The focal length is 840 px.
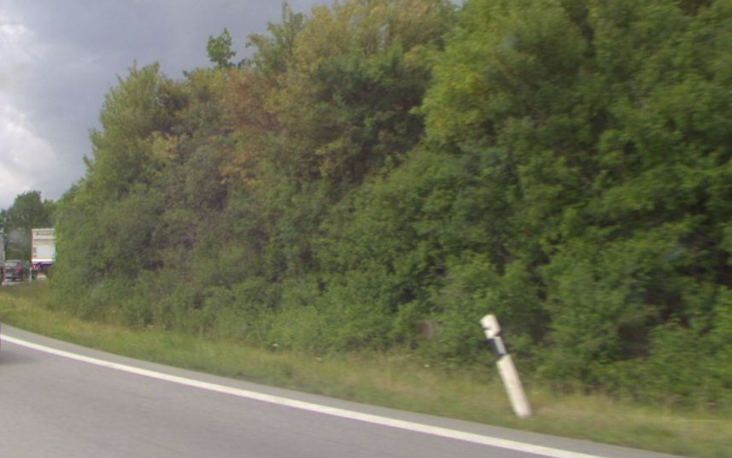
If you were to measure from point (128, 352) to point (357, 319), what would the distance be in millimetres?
4181

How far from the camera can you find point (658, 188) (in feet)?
38.1

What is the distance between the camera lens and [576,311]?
11594mm

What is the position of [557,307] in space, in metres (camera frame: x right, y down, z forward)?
(2.47, 1.01, 11.78)

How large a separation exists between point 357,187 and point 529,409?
34.1 feet

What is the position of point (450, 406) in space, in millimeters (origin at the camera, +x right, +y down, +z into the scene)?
(851, 1791, 9084)

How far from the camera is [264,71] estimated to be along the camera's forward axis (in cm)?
1997

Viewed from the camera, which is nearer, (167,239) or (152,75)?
(167,239)

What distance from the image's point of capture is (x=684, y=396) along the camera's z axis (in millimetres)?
10103

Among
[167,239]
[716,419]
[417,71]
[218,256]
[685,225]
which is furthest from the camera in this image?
[167,239]

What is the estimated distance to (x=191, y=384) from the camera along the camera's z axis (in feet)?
34.7

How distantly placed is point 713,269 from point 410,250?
528 centimetres

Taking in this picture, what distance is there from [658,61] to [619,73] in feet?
2.01

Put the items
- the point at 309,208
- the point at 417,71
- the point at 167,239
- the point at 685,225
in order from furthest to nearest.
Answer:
the point at 167,239, the point at 417,71, the point at 309,208, the point at 685,225

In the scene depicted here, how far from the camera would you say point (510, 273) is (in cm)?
1288

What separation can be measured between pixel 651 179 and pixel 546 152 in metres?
1.64

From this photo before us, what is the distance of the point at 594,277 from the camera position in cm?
1219

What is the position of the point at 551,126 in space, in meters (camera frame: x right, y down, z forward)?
(2.57, -1.41, 12.71)

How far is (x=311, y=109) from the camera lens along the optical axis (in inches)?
734

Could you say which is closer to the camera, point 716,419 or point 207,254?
point 716,419

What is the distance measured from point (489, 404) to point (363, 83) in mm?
9931

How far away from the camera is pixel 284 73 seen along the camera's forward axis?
20.8 meters

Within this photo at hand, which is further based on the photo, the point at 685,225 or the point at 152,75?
the point at 152,75
